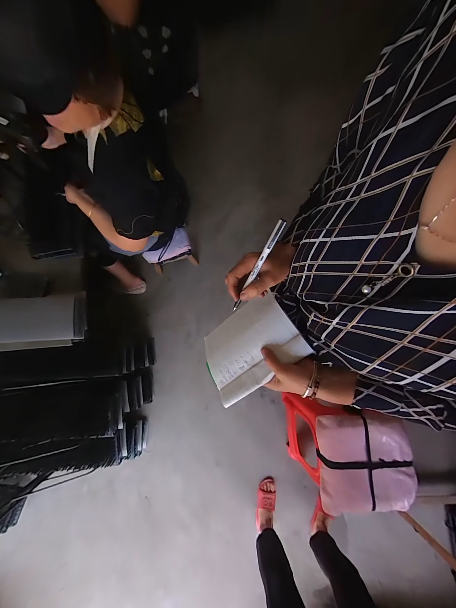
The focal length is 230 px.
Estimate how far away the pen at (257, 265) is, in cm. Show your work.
Opposite edges: (284, 219), (233, 311)
Physical size parallel to the image plane ≈ 16.3 cm
Size in the image = √((284 − 233)² + (311 − 219)²) = 105 px
Depth = focal length × physical size / size in the image = 230 × 16.3 / 105 = 35.7 cm
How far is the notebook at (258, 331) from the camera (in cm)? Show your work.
Opposite edges: (210, 374), (291, 321)
Physical size parallel to the image plane ≈ 19.2 cm
Size in the image = √((291 − 210)² + (374 − 321)²) = 97 px
Depth = focal length × physical size / size in the image = 230 × 19.2 / 97 = 45.5 cm
